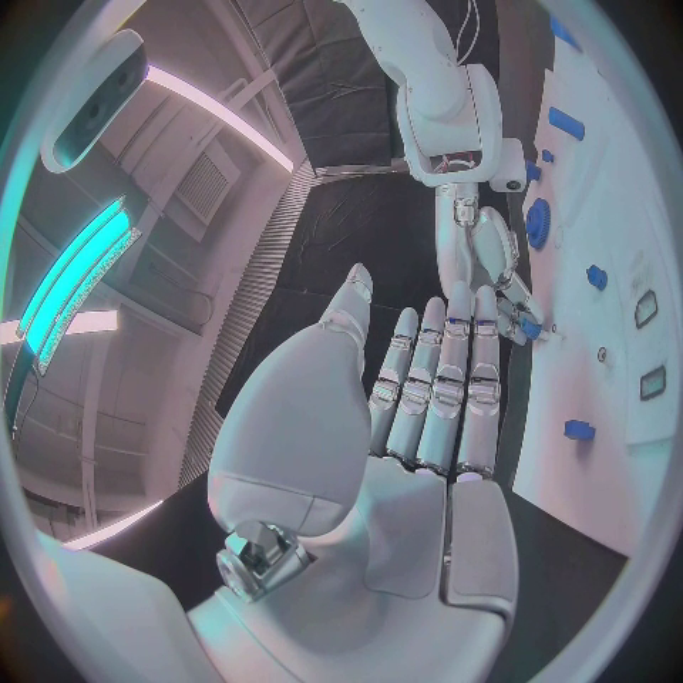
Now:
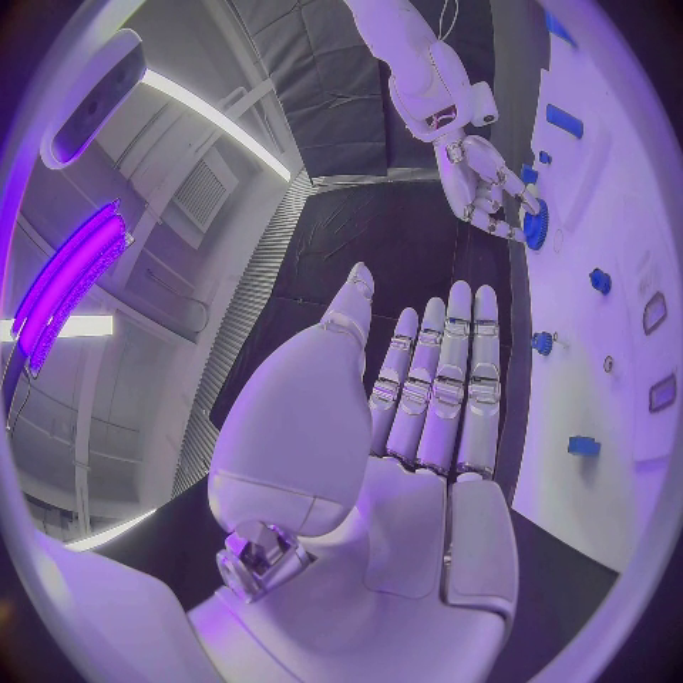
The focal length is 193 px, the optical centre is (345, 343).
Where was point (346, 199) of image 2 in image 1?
[350, 190]
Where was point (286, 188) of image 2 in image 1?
[289, 180]
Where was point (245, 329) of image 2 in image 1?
[250, 320]
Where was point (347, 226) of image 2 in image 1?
[351, 217]
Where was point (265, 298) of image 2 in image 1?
[269, 289]
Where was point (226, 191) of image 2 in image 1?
[229, 183]
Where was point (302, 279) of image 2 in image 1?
[306, 270]
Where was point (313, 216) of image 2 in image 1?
[317, 208]
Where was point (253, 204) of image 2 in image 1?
[256, 195]
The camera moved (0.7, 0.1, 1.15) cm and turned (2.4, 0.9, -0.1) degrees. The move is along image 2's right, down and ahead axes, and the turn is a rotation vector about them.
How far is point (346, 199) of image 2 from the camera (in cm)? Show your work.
Same point in image 1: (350, 190)
Lens distortion: too large to triangulate
Estimated depth ~ 115.4 cm
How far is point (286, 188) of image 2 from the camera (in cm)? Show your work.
Same point in image 1: (289, 180)
Lens distortion: too large to triangulate
Estimated depth ~ 162.2 cm
